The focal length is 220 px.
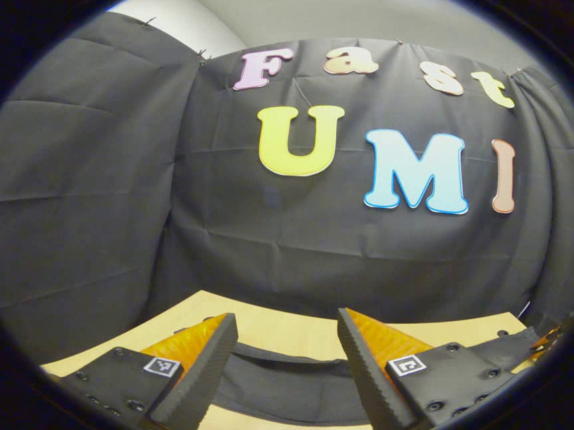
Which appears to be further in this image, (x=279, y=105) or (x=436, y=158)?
(x=279, y=105)

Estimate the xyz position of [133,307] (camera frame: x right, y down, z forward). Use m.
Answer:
(-0.801, 0.544, 0.795)

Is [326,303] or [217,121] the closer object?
[326,303]

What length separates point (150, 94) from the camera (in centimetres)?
74.3

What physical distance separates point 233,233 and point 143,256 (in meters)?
0.530

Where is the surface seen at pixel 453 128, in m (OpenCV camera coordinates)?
(0.592, -0.350, 0.521)

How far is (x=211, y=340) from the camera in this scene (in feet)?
0.318

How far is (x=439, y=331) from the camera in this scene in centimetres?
40.5

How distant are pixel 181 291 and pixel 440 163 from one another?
1.335m

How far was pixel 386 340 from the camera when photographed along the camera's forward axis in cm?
8.9

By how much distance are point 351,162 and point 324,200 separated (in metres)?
0.174

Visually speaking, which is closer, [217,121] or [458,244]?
[458,244]

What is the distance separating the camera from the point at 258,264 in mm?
784

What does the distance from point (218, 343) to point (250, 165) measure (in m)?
0.786

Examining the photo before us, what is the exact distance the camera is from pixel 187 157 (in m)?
0.961

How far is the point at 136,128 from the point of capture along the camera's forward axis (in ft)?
2.419

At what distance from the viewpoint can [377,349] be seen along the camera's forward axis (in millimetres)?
81
